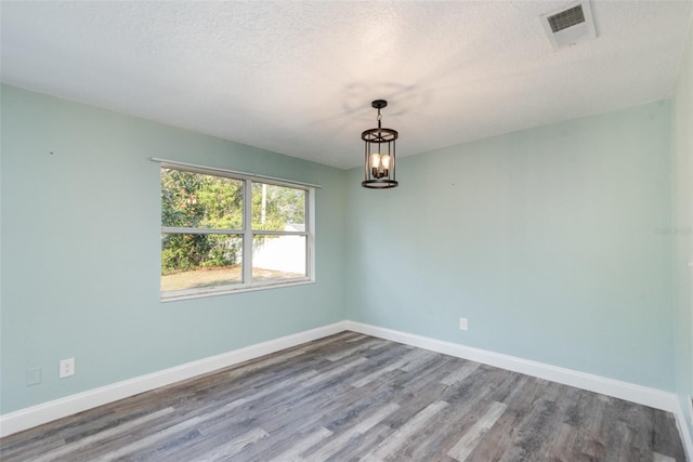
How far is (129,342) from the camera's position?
2771 millimetres

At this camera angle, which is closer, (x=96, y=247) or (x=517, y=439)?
(x=517, y=439)

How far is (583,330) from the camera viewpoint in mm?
2852

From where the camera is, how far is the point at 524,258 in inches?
126

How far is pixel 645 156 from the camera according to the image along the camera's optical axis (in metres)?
2.59

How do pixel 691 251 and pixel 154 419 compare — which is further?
pixel 154 419

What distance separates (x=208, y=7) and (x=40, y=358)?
268cm

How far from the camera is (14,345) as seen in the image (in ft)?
7.42

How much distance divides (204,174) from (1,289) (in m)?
1.77

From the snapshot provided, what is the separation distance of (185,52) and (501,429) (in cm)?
320

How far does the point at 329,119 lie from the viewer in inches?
117

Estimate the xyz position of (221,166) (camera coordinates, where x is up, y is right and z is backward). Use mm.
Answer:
(693, -1333, -3441)

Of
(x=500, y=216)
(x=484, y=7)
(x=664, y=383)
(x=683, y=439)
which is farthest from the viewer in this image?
(x=500, y=216)

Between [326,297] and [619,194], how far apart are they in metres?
3.38

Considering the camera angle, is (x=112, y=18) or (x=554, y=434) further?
(x=554, y=434)

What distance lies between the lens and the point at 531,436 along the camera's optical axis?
85.4 inches

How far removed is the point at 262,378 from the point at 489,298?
8.05ft

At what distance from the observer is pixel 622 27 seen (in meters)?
1.71

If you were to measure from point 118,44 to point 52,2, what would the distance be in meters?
0.33

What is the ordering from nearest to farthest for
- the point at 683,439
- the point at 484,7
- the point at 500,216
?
the point at 484,7 < the point at 683,439 < the point at 500,216

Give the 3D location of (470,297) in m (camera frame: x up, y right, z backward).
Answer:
(-0.73, 1.37, -3.56)

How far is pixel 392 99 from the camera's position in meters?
2.50

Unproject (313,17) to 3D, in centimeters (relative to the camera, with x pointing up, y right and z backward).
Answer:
(107, -17, -162)
